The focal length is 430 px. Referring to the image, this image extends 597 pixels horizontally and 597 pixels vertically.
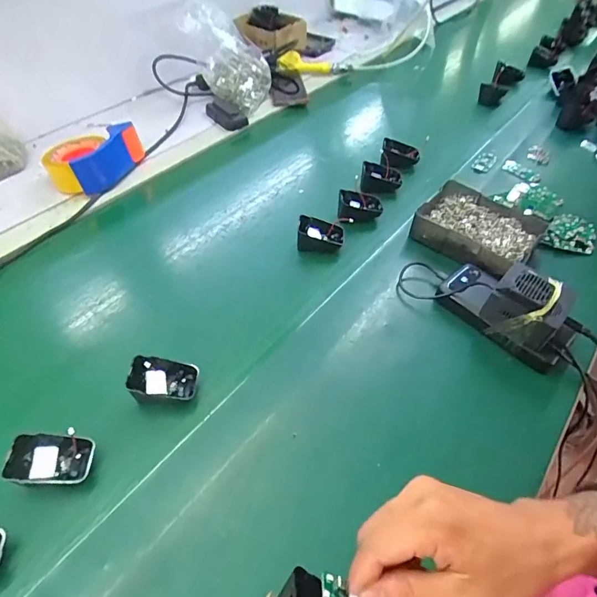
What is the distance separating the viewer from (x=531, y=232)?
24.79 inches

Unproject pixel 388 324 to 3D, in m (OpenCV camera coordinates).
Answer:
(0.109, 0.032, 0.527)

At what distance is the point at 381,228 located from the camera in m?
0.68

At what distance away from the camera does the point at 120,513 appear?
0.39m

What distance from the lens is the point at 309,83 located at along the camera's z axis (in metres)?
1.19

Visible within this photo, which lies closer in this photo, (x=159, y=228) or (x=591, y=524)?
(x=591, y=524)

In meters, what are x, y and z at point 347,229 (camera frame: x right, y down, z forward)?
(0.072, -0.102, 0.641)

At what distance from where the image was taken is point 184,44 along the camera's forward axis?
902 mm

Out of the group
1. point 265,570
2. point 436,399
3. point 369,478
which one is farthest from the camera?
point 436,399

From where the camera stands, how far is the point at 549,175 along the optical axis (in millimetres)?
779

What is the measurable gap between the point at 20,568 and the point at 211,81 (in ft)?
2.96

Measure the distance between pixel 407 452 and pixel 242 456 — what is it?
0.16 m

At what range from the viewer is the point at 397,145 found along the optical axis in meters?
0.78

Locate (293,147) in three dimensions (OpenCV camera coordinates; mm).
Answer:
(-11, -344, 985)

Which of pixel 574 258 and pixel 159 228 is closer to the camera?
pixel 574 258

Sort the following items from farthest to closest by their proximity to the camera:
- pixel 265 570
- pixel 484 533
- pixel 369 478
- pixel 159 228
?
pixel 159 228 > pixel 369 478 > pixel 265 570 > pixel 484 533

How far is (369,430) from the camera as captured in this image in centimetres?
44.1

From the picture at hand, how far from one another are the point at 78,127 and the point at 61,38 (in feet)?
0.64

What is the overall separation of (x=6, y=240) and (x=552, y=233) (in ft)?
2.66

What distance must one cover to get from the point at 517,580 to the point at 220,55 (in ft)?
3.26

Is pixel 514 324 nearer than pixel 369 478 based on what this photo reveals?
No

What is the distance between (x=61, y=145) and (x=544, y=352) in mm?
804

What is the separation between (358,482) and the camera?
1.375ft
